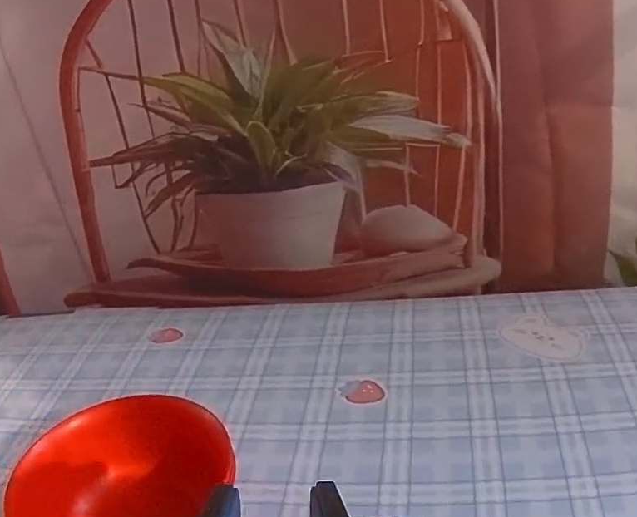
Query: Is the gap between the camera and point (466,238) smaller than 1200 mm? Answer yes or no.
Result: Yes
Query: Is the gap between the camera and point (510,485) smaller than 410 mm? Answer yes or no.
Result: Yes
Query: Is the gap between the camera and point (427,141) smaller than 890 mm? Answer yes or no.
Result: Yes
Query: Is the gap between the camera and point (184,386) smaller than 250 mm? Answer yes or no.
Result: No
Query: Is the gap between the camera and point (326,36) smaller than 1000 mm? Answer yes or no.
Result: Yes
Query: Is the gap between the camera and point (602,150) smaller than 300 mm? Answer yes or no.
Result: No
